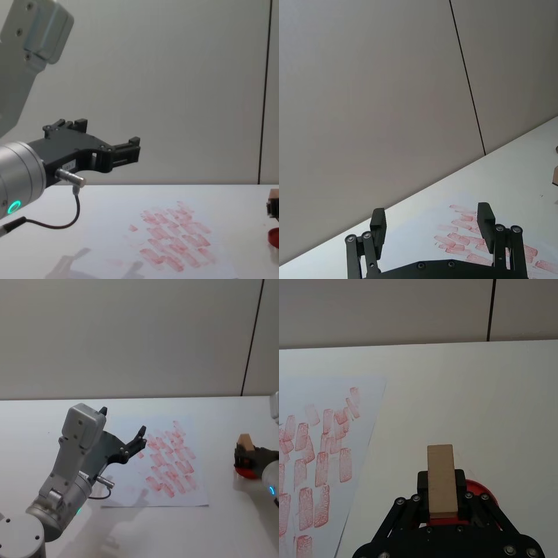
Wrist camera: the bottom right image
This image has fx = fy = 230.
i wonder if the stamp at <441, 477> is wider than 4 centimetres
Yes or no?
no
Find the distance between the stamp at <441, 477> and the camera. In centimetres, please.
15.2
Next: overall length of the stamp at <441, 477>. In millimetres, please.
48
